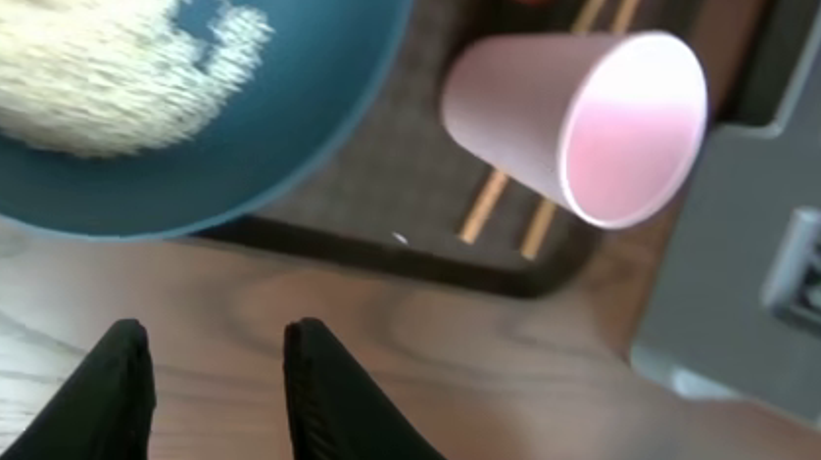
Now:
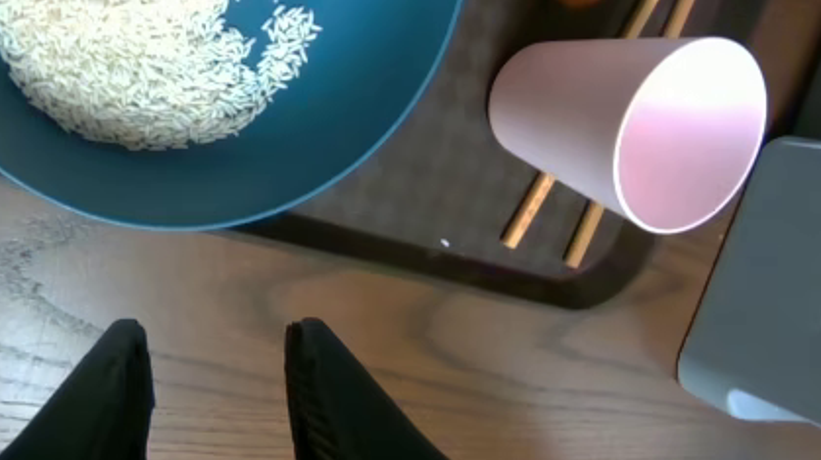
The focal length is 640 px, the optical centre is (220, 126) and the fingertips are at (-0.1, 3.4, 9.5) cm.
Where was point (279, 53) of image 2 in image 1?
[232, 56]
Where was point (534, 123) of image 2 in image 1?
[485, 118]
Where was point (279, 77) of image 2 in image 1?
[232, 80]
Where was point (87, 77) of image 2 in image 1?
[32, 84]
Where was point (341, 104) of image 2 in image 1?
[294, 106]
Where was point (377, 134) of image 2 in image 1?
[328, 134]
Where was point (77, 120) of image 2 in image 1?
[22, 128]
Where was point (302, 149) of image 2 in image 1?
[256, 152]
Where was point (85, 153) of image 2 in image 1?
[31, 162]
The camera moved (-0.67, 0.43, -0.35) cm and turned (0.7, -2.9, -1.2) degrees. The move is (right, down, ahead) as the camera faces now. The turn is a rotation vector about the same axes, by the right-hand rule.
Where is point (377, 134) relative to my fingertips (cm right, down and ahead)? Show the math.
In image 1: (328, 134)
Lens distortion: small
With the camera's turn undone = (328, 134) rotated by (-0.7, 2.9, 1.2) degrees = (361, 145)
Shift in x = 361 - 377 = -16 px
Pixels from centre = 361 - 220 = 141 px
Depth = (focal length · move right - pixels from centre · move ahead) / shift = (640 · (-0.67) - 141 · (-0.35)) / (-16) = (-428.8 - (-49.35)) / (-16) = -379.45 / (-16) = 23.7 cm
Right of the camera = (x - centre x) · depth / focal length = (377 - 220) · 23.7 / 640 = 5.8 cm
Down from the camera = (y - centre y) · depth / focal length = (134 - 126) · 23.7 / 640 = 0.3 cm
From the fingertips = (right, down, depth) - fingertips = (5.8, 0.3, 23.7) - (-0.1, 3.4, 9.5) = (5.9, -3.1, 14.2) cm
Between the fingers? no
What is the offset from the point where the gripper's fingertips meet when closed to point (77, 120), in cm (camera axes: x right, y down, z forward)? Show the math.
In image 1: (22, 128)
Lens distortion: small
With the camera's turn undone = (22, 128) rotated by (-0.7, 2.9, 1.2) degrees = (57, 132)
Shift in x = 57 - 77 = -20 px
Pixels from centre = 57 - 220 = -163 px
Depth = (focal length · move right - pixels from centre · move ahead) / shift = (640 · (-0.67) - (-163) · (-0.35)) / (-20) = (-428.8 - 57.05) / (-20) = -485.85 / (-20) = 24.3 cm
Right of the camera = (x - centre x) · depth / focal length = (77 - 220) · 24.3 / 640 = -5.4 cm
Down from the camera = (y - centre y) · depth / focal length = (120 - 126) · 24.3 / 640 = -0.2 cm
From the fingertips = (right, down, depth) - fingertips = (-5.4, -0.2, 24.3) - (-0.1, 3.4, 9.5) = (-5.3, -3.6, 14.8) cm
Between the fingers? no
